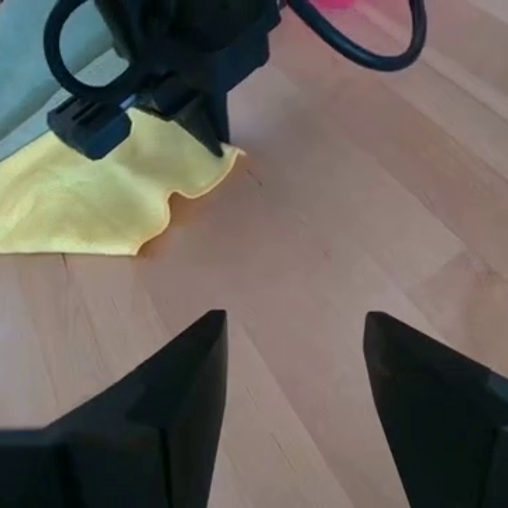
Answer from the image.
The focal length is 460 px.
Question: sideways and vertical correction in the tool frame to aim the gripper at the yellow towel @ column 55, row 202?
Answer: Move 19.2 cm left and 4.3 cm down.

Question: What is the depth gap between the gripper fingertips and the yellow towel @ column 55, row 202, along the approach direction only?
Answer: Around 29.4 cm forward.

